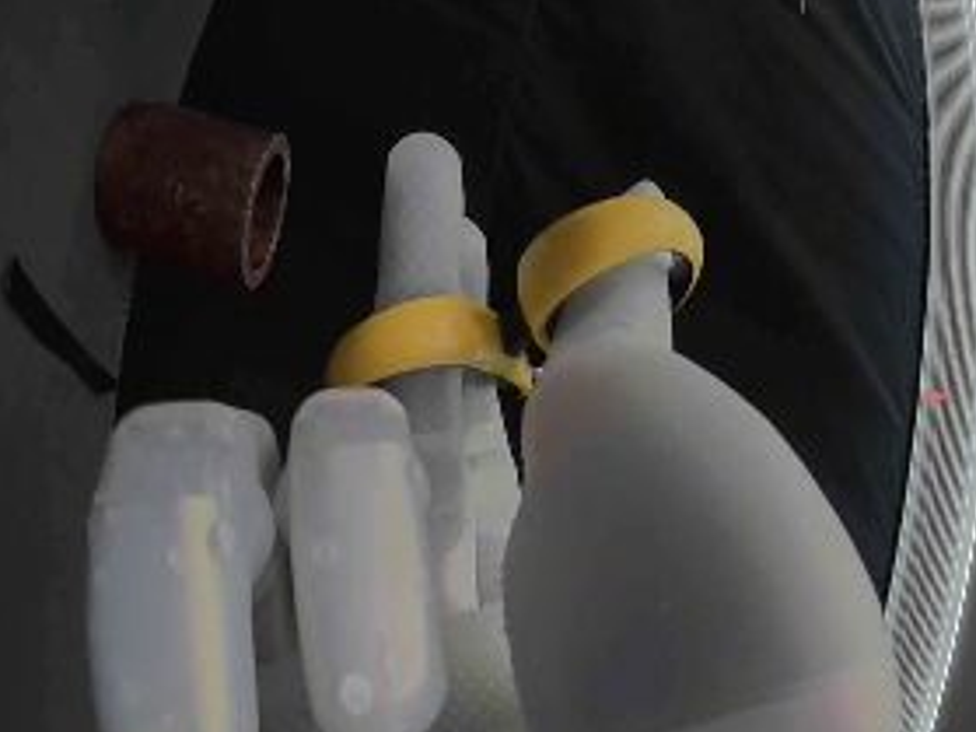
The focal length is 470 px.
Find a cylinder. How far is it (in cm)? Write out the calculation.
Location: (194, 190)
Edge pixels: (170, 266), (209, 117)
Size in the image = sqrt((209 - 170)^2 + (266 - 117)^2) = 154 px
Actual size: about 7.7 cm
Distance = focal length * actual size / size in the image = 470 * 7.7 / 154 = 23.5 cm
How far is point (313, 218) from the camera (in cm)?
56.9
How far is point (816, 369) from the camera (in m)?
1.027
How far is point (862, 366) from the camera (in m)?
1.100
